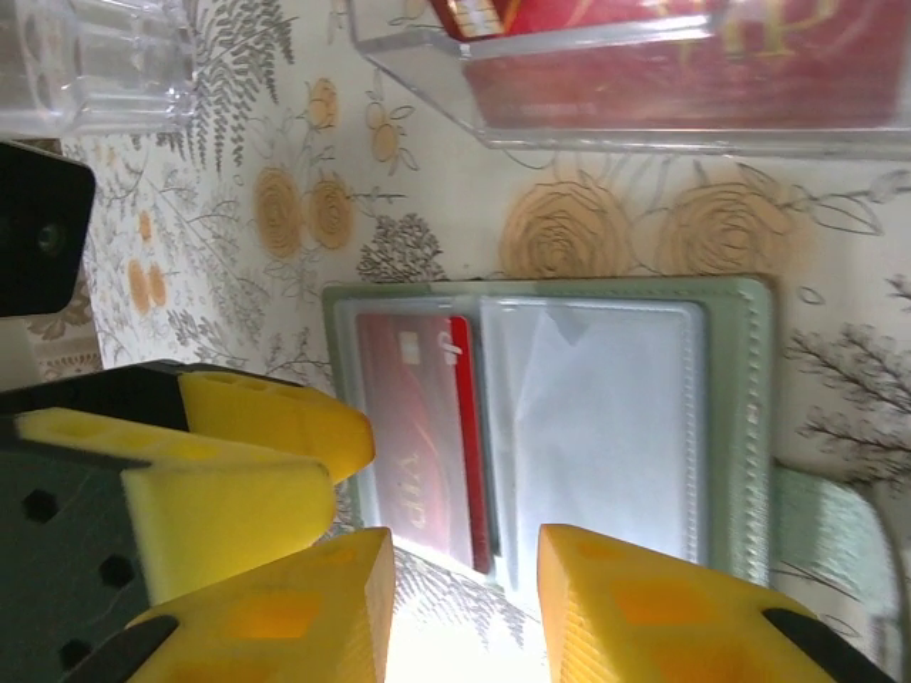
[request] Give the lateral move that would center the gripper on the red credit card @ (416, 356). Use millimeters. Digits only. Positive means left.
[reply] +15
[request] From the fingertips, how far forward (along the gripper axis) is the red credit card @ (416, 356)? Use millimeters. Digits only.
[reply] 94
